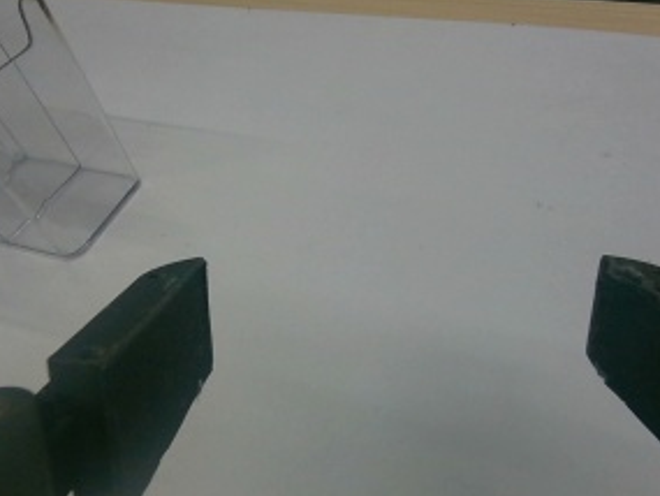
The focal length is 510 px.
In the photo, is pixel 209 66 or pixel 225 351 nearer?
pixel 225 351

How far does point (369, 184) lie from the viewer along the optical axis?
251 mm

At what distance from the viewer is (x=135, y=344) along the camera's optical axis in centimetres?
7.2

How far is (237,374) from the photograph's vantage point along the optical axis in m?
0.193

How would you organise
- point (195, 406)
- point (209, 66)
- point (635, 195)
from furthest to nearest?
point (209, 66)
point (635, 195)
point (195, 406)

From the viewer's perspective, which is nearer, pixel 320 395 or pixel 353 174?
pixel 320 395

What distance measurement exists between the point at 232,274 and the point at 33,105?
0.105 metres

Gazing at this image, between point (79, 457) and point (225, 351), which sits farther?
point (225, 351)

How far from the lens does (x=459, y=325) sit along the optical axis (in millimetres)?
194

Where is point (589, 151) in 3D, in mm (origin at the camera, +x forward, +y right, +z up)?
(246, 130, 48)

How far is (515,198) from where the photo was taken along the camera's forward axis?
23.3cm

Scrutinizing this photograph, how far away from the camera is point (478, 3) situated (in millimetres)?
397

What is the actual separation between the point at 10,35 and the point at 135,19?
211 millimetres

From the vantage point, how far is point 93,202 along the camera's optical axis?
0.249m

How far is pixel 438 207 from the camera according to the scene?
0.235 metres

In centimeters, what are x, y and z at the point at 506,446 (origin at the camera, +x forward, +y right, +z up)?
(16.3, 5.8, -6.6)

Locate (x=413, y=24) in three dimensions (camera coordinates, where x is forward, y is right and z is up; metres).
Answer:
(0.348, 0.058, 0.155)

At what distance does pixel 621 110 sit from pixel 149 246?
25.4 centimetres

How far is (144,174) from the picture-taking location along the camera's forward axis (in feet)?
0.915

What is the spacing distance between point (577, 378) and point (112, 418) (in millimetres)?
160

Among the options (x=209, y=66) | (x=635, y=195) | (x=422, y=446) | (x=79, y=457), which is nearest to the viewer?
(x=79, y=457)

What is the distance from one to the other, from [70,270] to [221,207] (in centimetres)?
7.5

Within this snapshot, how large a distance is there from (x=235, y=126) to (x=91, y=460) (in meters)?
0.252
